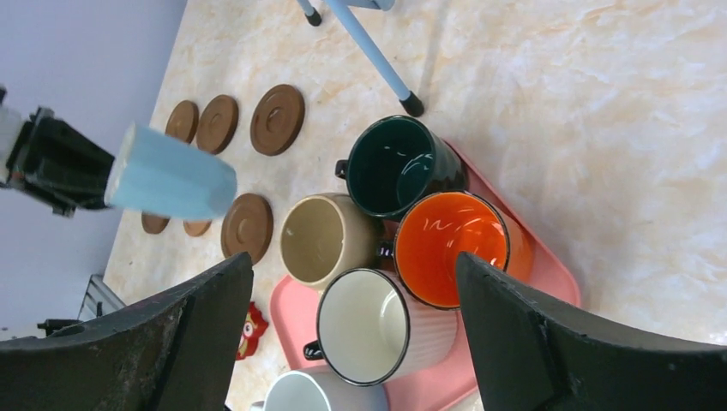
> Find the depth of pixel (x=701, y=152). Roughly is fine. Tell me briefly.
It's about 26 centimetres away.
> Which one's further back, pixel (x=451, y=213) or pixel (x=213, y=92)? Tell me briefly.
The more distant is pixel (x=213, y=92).
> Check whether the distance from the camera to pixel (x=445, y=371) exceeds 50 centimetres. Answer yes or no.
no
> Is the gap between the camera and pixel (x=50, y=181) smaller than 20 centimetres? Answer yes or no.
no
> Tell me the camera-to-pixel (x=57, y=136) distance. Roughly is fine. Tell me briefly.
Somewhere near 35 centimetres.
